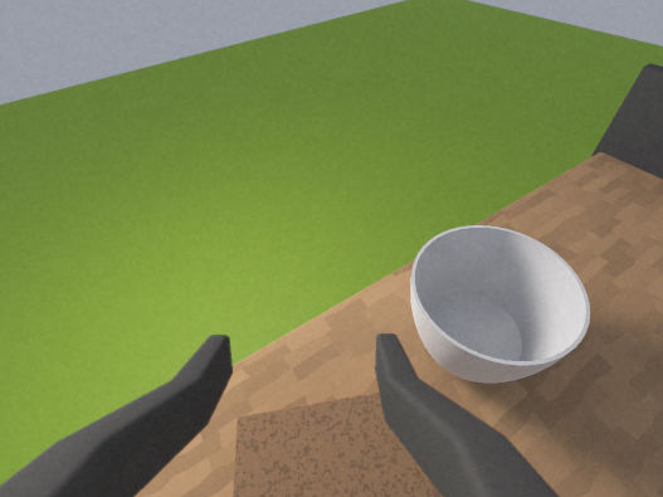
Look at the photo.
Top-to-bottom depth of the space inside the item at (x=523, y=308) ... 10.1cm
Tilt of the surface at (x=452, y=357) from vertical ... 8 deg
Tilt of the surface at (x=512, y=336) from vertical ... 89 deg
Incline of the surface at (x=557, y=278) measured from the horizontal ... 85 deg
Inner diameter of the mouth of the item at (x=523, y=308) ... 15.6cm
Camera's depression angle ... 48 deg
